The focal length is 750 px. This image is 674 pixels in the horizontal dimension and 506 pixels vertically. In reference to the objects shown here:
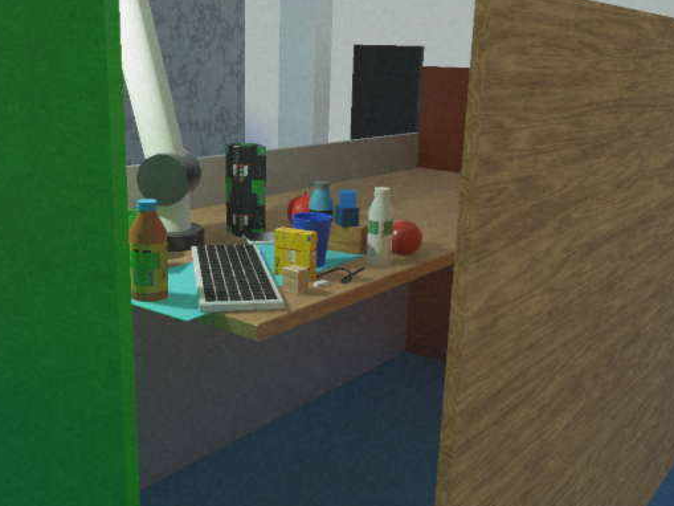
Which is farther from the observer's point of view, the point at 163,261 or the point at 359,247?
the point at 359,247

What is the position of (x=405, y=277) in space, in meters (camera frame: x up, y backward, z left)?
(-0.047, -1.426, -0.131)

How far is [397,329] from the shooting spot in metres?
2.85

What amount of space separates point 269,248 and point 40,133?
2.216 ft

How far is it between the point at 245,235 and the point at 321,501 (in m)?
0.77

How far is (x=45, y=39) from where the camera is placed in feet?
2.85

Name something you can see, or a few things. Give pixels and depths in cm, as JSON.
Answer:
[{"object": "block", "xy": [295, 280], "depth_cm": 124.1}, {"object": "bottle", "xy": [380, 228], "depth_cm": 142.0}, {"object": "box", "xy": [245, 188], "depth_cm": 160.1}]

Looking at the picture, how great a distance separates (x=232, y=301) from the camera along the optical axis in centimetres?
115.5

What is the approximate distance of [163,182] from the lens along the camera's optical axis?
1455 mm

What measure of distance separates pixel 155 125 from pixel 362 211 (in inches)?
26.01

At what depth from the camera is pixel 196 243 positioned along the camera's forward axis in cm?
150.8

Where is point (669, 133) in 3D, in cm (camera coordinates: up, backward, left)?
(22.9, -144.7, -63.5)

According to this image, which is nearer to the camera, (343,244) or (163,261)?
(163,261)

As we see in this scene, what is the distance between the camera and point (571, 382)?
124.7 cm

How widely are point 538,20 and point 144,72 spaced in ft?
2.66

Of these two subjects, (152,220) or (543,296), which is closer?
(543,296)

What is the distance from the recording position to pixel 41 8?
2.825ft

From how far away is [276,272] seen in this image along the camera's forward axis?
4.418ft
